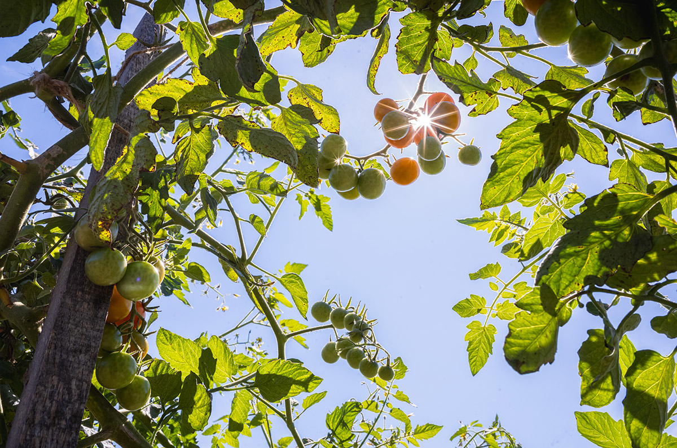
For a two-finger grasp, how wide is the green tomato at (589,45), in m? Answer in JSON.
Answer: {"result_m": 0.028}
Estimate how far the green leaf at (531,143) lies from the green tomato at (589,45) in the physical scene. (in m) Answer in JSON.
Answer: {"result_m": 0.075}
